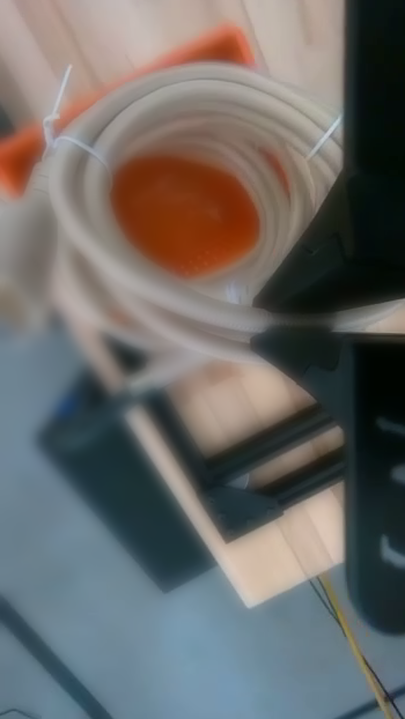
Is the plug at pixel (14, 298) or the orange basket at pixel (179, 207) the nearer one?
The plug.
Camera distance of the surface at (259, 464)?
~33 cm.
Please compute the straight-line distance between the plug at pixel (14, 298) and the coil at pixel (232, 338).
~6 cm.
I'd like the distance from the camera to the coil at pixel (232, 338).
~11 cm.
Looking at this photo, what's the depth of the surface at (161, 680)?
~151 cm.
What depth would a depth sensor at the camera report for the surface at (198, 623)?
~145 cm.
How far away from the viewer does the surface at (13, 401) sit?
~115 cm.
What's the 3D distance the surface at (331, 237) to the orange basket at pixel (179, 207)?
~23 cm.
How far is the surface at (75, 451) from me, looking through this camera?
~70 cm.
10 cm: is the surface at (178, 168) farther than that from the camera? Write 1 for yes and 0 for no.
1
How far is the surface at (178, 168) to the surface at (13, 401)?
~109 cm.
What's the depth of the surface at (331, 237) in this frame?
~6 cm.
